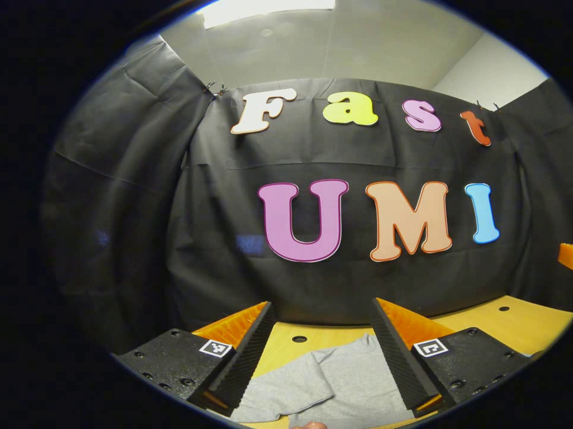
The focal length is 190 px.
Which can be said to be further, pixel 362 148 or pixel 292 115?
pixel 292 115

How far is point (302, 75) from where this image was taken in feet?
2.84

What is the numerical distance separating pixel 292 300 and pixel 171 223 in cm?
59.9

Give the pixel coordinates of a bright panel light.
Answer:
[267, 9]

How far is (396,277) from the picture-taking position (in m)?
0.55

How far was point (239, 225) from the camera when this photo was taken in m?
0.71

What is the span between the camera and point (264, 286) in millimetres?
666

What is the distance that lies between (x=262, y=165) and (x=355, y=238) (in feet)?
1.54

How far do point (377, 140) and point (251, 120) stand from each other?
574 mm

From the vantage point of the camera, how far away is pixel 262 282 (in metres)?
0.67

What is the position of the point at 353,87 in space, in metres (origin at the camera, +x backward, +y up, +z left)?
(-0.734, 0.749, -0.298)

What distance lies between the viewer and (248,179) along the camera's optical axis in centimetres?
73.5

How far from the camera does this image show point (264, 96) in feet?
2.68

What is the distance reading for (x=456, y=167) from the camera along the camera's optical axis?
1.814 feet

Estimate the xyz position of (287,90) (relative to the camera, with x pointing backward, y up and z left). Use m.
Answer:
(-0.801, 0.727, 0.033)

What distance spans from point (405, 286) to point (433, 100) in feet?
3.57

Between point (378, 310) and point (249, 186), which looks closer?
point (378, 310)

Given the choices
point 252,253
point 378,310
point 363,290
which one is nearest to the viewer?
point 378,310
